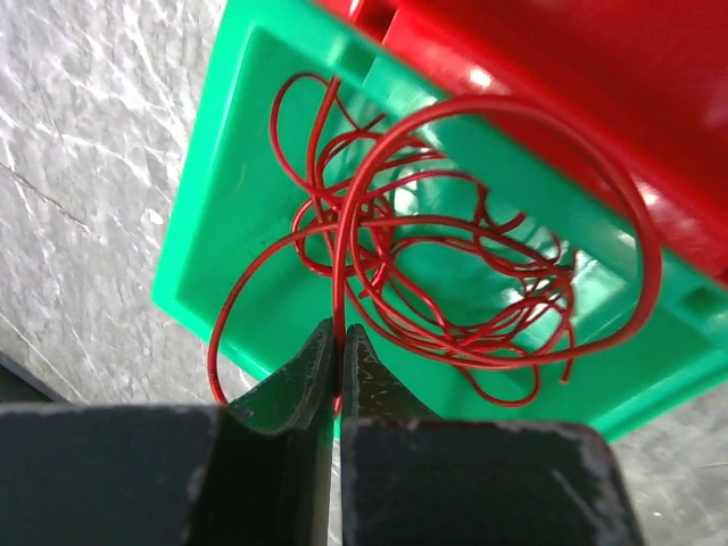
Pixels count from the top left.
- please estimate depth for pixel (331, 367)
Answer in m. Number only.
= 0.104
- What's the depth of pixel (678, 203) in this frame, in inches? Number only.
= 3.3
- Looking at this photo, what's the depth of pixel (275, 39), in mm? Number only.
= 111
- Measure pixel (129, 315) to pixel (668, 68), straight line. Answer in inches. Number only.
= 13.2
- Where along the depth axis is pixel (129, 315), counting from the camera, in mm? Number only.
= 322
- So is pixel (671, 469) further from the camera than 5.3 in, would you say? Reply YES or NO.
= YES
